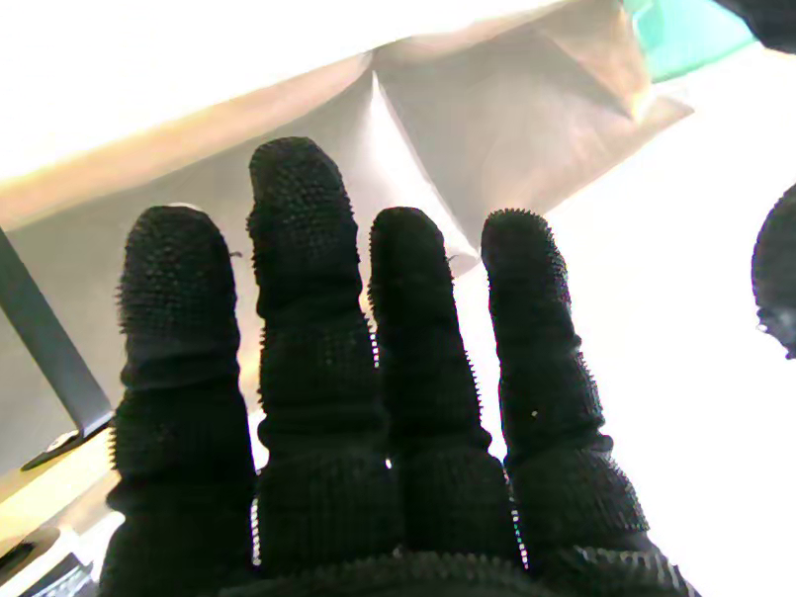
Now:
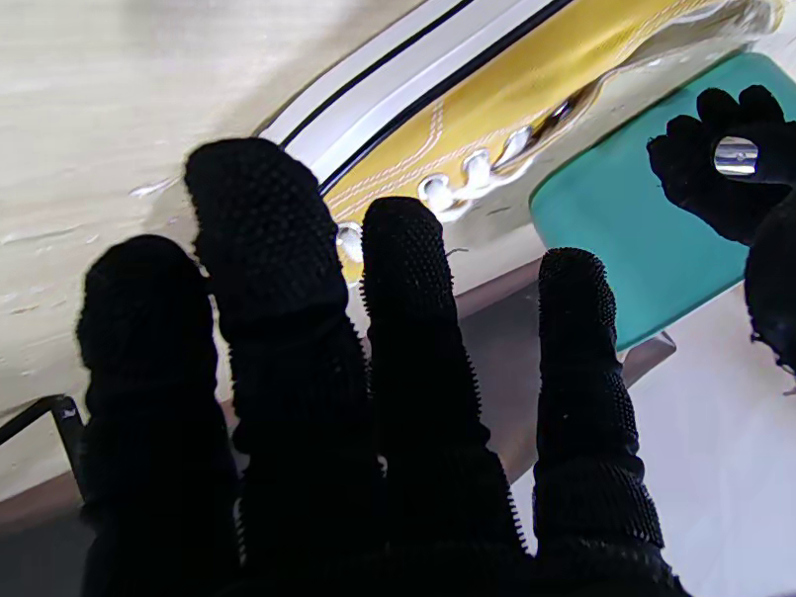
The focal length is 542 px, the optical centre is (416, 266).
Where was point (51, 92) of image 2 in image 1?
out of view
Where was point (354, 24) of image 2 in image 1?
out of view
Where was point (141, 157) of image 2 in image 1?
out of view
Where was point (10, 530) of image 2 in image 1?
out of view
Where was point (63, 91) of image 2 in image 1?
out of view
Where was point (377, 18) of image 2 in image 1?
out of view
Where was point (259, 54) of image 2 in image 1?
out of view
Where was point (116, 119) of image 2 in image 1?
out of view
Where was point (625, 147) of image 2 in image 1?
out of view
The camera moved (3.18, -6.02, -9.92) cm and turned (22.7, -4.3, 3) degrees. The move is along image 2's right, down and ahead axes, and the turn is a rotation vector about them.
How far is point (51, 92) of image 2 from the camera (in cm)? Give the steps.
Same point in image 1: out of view, so can't triangulate
Depth by eye: about 13.8 cm
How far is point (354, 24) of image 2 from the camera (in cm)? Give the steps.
Same point in image 1: out of view, so can't triangulate
Depth by eye: about 17.7 cm
